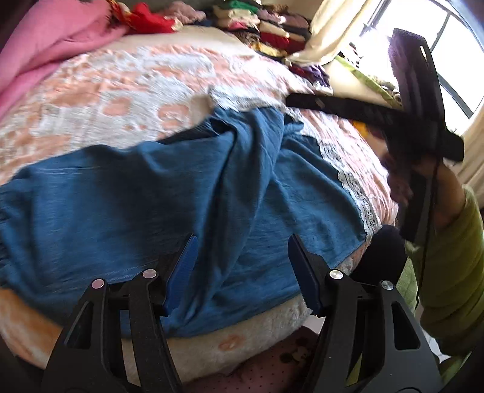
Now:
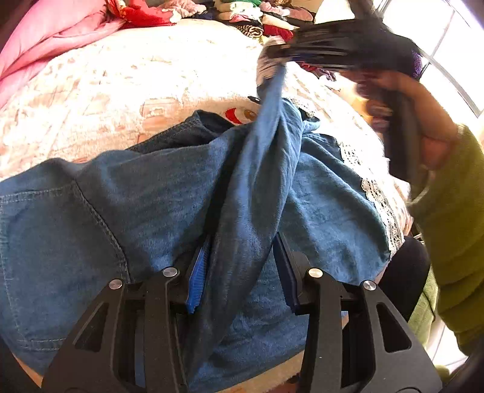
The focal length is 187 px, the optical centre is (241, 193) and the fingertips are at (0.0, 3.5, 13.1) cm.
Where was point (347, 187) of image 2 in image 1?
[322, 176]
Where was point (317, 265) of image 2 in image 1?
[296, 231]
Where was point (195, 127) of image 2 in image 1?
[206, 129]
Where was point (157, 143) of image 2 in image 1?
[177, 139]
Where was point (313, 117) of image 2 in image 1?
[297, 121]
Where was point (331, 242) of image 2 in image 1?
[308, 216]
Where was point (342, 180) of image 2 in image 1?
[318, 170]
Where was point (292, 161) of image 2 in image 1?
[270, 152]
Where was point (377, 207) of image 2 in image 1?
[352, 194]
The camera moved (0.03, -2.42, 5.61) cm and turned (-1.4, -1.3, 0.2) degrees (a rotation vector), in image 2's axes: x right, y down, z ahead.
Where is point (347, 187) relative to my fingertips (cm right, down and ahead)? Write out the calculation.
Match in image 1: (322, 176)
Lens distortion: too large to triangulate
Depth ~ 19.7 cm
Right of the camera ~ 12.6 cm
Down from the camera ~ -0.7 cm
Offset = (right, down, depth) - fingertips = (12.6, -0.7, 19.7) - (0.0, 3.5, 13.1) = (12.6, -4.2, 6.6) cm
If I closed now, would that point be between the fingertips? no
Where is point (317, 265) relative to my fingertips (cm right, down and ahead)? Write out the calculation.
Match in image 1: (296, 231)
Lens distortion: too large to triangulate
Depth ~ 14.2 cm
Right of the camera ~ 6.5 cm
Down from the camera ~ 6.2 cm
Offset = (right, down, depth) - fingertips = (6.5, 6.2, 14.2) - (0.0, 3.5, 13.1) = (6.5, 2.7, 1.1) cm
If I closed now, would that point be between the fingertips? no
